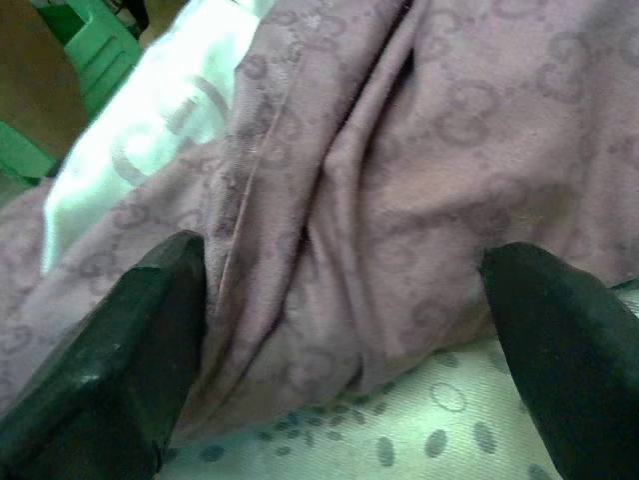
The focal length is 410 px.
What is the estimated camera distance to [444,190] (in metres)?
0.10

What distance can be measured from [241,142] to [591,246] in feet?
0.31

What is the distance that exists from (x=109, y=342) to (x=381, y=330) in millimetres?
60

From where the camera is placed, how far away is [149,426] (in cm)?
6.6

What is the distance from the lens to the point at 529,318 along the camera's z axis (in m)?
0.08

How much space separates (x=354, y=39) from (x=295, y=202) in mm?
47

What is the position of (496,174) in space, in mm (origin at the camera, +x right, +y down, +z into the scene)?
(42, -14, 96)

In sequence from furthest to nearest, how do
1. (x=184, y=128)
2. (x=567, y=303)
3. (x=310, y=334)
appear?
(x=184, y=128) > (x=310, y=334) > (x=567, y=303)

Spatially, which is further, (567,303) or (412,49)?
(412,49)

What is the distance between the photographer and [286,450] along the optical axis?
12.1cm

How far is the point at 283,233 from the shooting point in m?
0.10

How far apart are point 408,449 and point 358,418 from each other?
0.64 inches

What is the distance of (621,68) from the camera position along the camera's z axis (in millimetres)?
102

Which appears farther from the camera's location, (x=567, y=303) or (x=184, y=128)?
(x=184, y=128)

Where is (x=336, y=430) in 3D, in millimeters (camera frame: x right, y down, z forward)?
(5, 58, 121)

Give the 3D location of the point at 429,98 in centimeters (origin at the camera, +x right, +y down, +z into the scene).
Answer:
(2.8, -3.4, 10.1)

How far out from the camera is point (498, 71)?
0.330 feet

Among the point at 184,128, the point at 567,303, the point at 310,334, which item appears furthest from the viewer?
the point at 184,128

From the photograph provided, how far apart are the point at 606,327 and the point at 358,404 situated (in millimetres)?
76

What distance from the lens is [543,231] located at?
0.10 metres

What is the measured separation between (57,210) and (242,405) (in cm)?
7.4

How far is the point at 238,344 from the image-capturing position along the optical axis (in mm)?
93

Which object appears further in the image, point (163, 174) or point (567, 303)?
point (163, 174)
